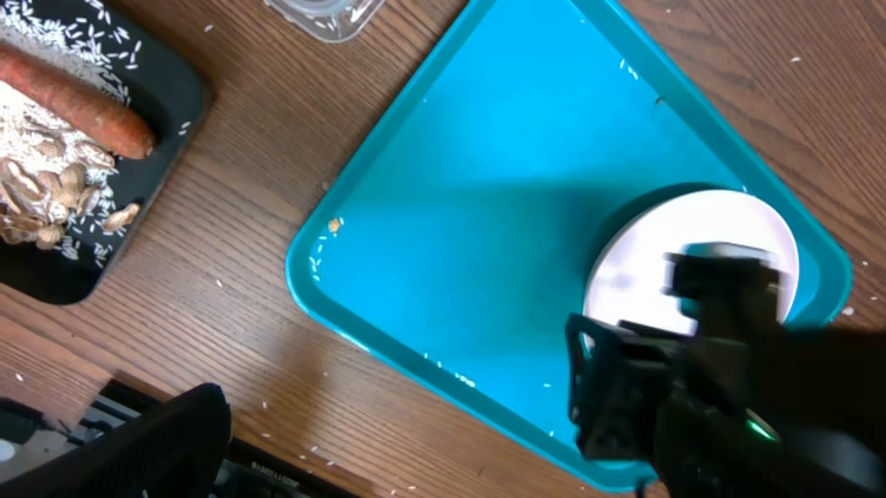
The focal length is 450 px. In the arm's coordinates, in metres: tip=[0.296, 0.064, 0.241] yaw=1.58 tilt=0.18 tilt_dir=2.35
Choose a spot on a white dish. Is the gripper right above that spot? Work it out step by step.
White dish: pixel (712, 215)
Where the gripper would land: (400, 187)
Error right in the picture ≈ 0.250 m
Error up in the picture ≈ -0.026 m
Picture right, in the arm's axes = (cos(yaw), sin(yaw)) = (cos(1.58), sin(1.58)) = (-0.009, 1.000)
Picture up, in the arm's axes = (-sin(yaw), cos(yaw)) = (-1.000, -0.009)
Move = error right × picture right + error up × picture up = 0.250 × (-0.009, 1.000) + (-0.026) × (-1.000, -0.009) = (0.024, 0.250) m
Goal = tip + move = (0.296, 0.064) + (0.024, 0.250) = (0.320, 0.314) m
Distance to move = √(0.024² + 0.250²) = 0.251 m
Lined up (within 0.02 m)? 0.251 ≥ 0.02, so no
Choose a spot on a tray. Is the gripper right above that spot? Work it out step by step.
Tray: pixel (548, 129)
Where the gripper would land: (400, 187)
Error right in the picture ≈ 0.108 m
Error up in the picture ≈ 0.041 m
Picture right, in the arm's axes = (cos(yaw), sin(yaw)) = (cos(1.58), sin(1.58)) = (-0.009, 1.000)
Picture up, in the arm's axes = (-sin(yaw), cos(yaw)) = (-1.000, -0.009)
Move = error right × picture right + error up × picture up = 0.108 × (-0.009, 1.000) + 0.041 × (-1.000, -0.009) = (-0.042, 0.108) m
Goal = tip + move = (0.296, 0.064) + (-0.042, 0.108) = (0.254, 0.172) m
Distance to move = √((-0.042)² + 0.108²) = 0.116 m
Lined up (within 0.02 m)? 0.116 ≥ 0.02, so no
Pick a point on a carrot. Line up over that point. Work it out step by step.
Carrot: pixel (75, 101)
Where the gripper would land: (400, 187)
Error right in the picture ≈ -0.186 m
Error up in the picture ≈ 0.059 m
Picture right, in the arm's axes = (cos(yaw), sin(yaw)) = (cos(1.58), sin(1.58)) = (-0.009, 1.000)
Picture up, in the arm's axes = (-sin(yaw), cos(yaw)) = (-1.000, -0.009)
Move = error right × picture right + error up × picture up = -0.186 × (-0.009, 1.000) + 0.059 × (-1.000, -0.009) = (-0.057, -0.187) m
Goal = tip + move = (0.296, 0.064) + (-0.057, -0.187) = (0.239, -0.123) m
Distance to move = √((-0.057)² + (-0.187)²) = 0.195 m
Lined up to begin with (within 0.02 m)? 0.195 ≥ 0.02, so no
